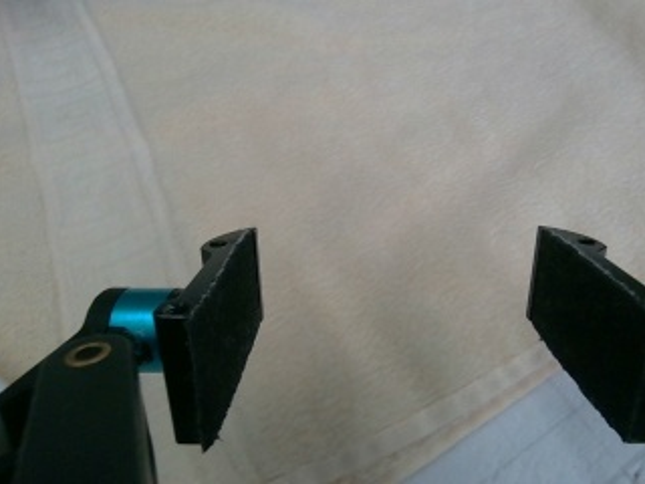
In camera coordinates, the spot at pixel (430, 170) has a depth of 7.4 in.
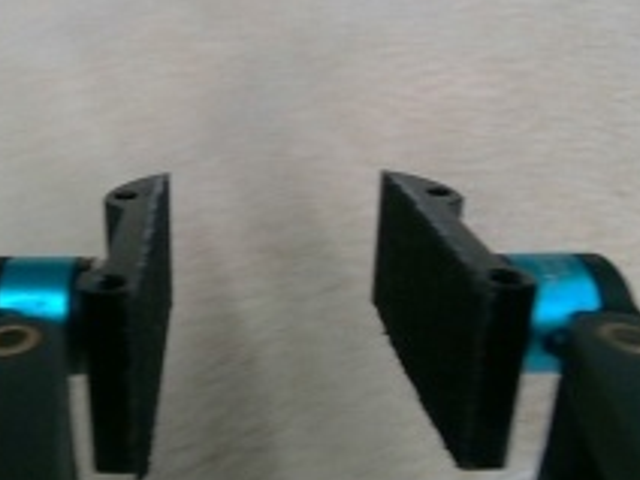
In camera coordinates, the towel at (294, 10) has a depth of 6.4 in.
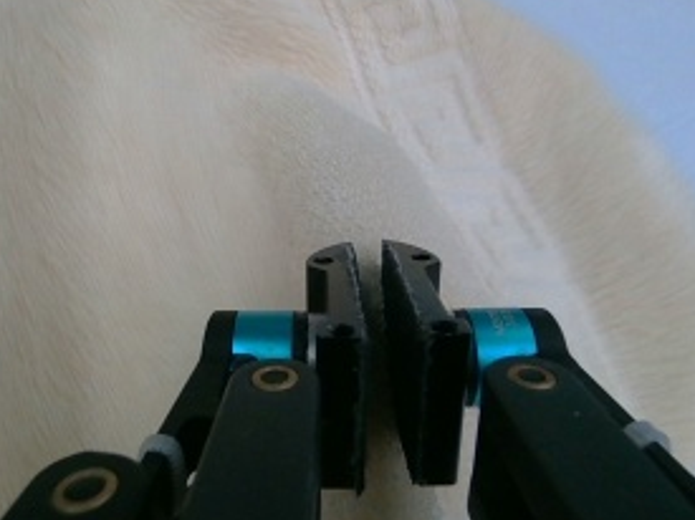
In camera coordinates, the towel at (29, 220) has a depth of 6.3 in.
